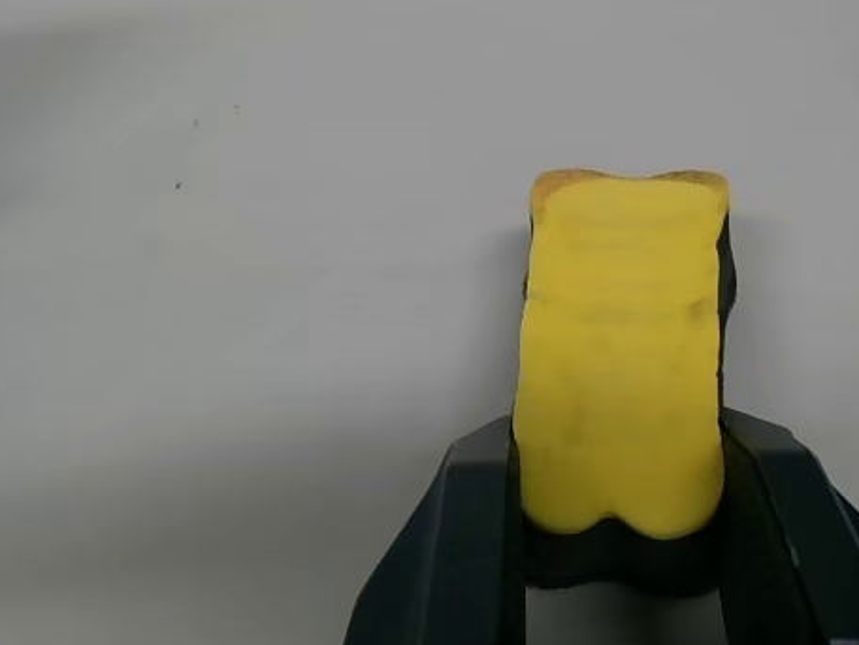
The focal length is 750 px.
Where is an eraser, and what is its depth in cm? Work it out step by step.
Pixel: (620, 376)
Edges: (518, 374), (723, 385)
Apparent size = sqrt((723 - 518)**2 + (385 - 374)**2) = 205 px
Actual size ~ 2.5 cm
Distance = focal length * actual size / apparent size = 750 * 2.5 / 205 = 9.1 cm
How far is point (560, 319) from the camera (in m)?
0.095
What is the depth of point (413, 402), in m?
0.116
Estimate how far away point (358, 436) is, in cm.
11.4
